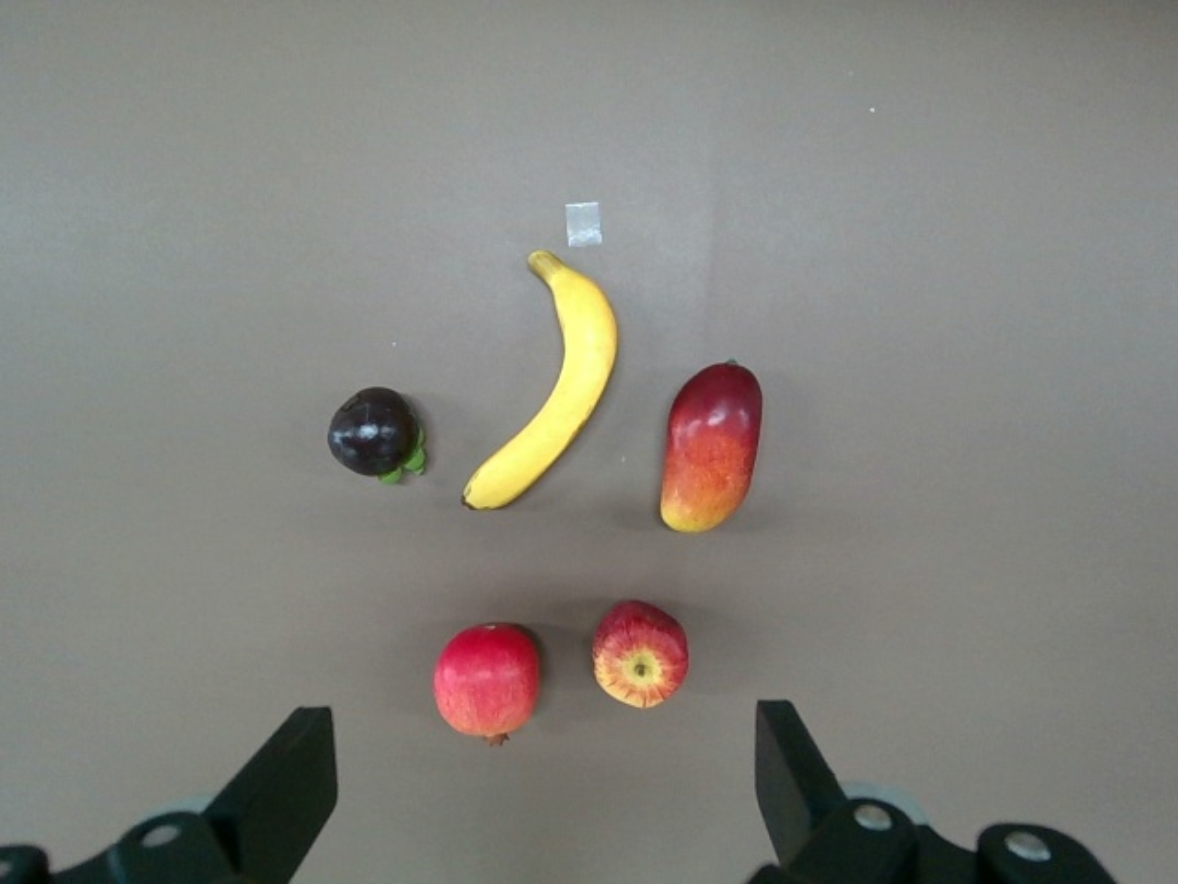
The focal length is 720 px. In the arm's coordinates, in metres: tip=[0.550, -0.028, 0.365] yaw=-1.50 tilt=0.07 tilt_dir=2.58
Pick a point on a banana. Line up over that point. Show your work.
Banana: at (534, 450)
Going straight down, the gripper lands at: (602, 459)
Offset right in the image: about -0.046 m
Offset up in the image: about 0.013 m
Image right, in the arm's axes = (cos(yaw), sin(yaw)) = (cos(-1.50), sin(-1.50)) = (0.071, -0.997)
Image up, in the arm's axes = (-sin(yaw), cos(yaw)) = (0.997, 0.071)
Move = offset right * image right + offset up * image up = -0.046 * (0.071, -0.997) + 0.013 * (0.997, 0.071) = (0.010, 0.047) m
Goal = tip + move = (0.550, -0.028) + (0.010, 0.047) = (0.560, 0.019) m
Length of the move = sqrt(0.010^2 + 0.047^2) = 0.048 m
Lined up already (within 0.02 m)? 0.048 >= 0.02, so no
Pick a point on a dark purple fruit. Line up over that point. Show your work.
Dark purple fruit: at (374, 437)
Going straight down, the gripper lands at: (602, 459)
Offset right in the image: about -0.153 m
Offset up in the image: about 0.026 m
Image right, in the arm's axes = (cos(yaw), sin(yaw)) = (cos(-1.50), sin(-1.50)) = (0.071, -0.997)
Image up, in the arm's axes = (-sin(yaw), cos(yaw)) = (0.997, 0.071)
Move = offset right * image right + offset up * image up = -0.153 * (0.071, -0.997) + 0.026 * (0.997, 0.071) = (0.015, 0.154) m
Goal = tip + move = (0.550, -0.028) + (0.015, 0.154) = (0.565, 0.126) m
Length of the move = sqrt(0.015^2 + 0.154^2) = 0.155 m
Lined up already (within 0.02 m)? 0.155 >= 0.02, so no
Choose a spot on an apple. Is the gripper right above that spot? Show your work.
Apple: at (639, 643)
Going straight down, the gripper lands at: (602, 459)
Offset right in the image: about 0.026 m
Offset up in the image: about -0.117 m
Image right, in the arm's axes = (cos(yaw), sin(yaw)) = (cos(-1.50), sin(-1.50)) = (0.071, -0.997)
Image up, in the arm's axes = (-sin(yaw), cos(yaw)) = (0.997, 0.071)
Move = offset right * image right + offset up * image up = 0.026 * (0.071, -0.997) + (-0.117) * (0.997, 0.071) = (-0.115, -0.034) m
Goal = tip + move = (0.550, -0.028) + (-0.115, -0.034) = (0.435, -0.062) m
Length of the move = sqrt((-0.115)^2 + (-0.034)^2) = 0.120 m
Lined up (within 0.02 m)? 0.120 >= 0.02, so no
